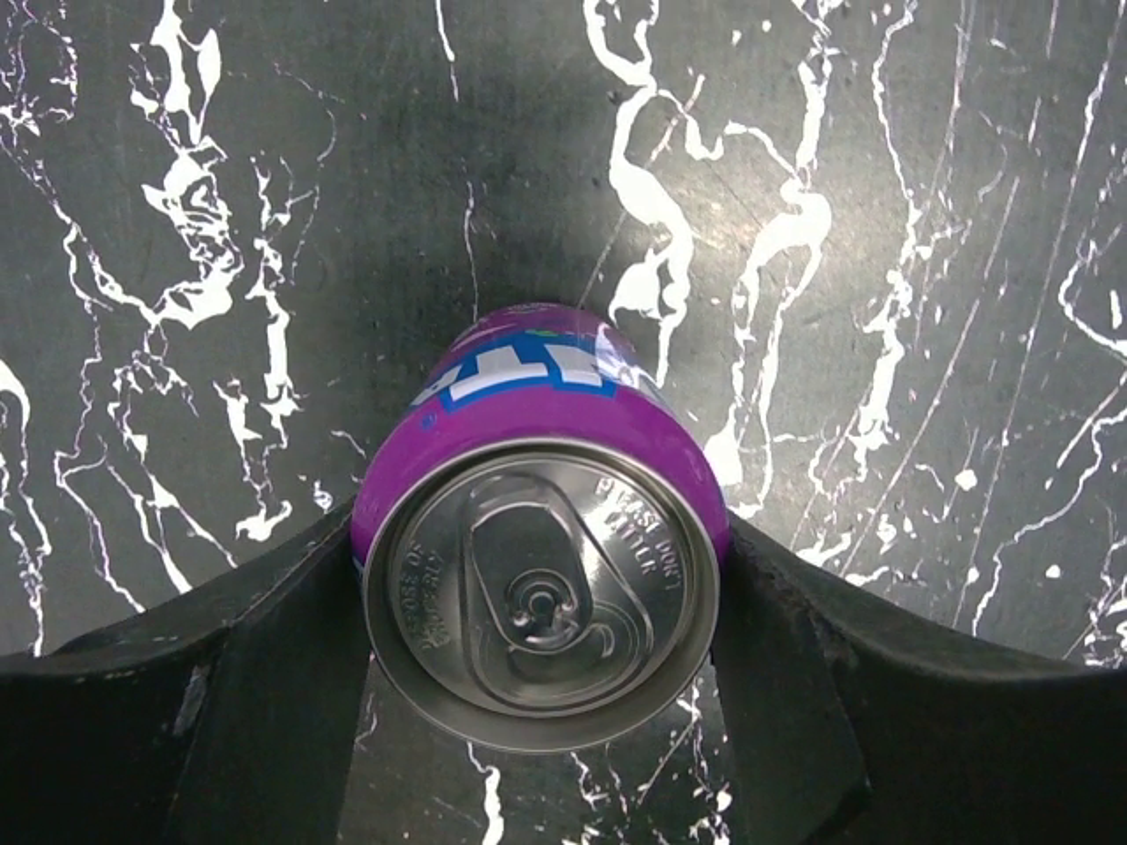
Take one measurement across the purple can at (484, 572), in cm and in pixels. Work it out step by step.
Actual size ≈ 6.1 cm
Endpoints: (373, 647), (689, 435)
Size in the image = √((689 - 373)² + (647 - 435)²) = 381 px
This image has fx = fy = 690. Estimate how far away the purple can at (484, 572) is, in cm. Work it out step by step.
Distance = focal length × actual size / size in the image = 690 × 6.1 / 381 = 11.0 cm
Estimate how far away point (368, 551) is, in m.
0.107
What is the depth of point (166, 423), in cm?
22.6
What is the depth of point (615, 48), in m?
0.186
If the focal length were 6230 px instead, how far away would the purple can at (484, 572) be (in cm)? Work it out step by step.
Distance = focal length × actual size / size in the image = 6230 × 6.1 / 381 = 99.7 cm
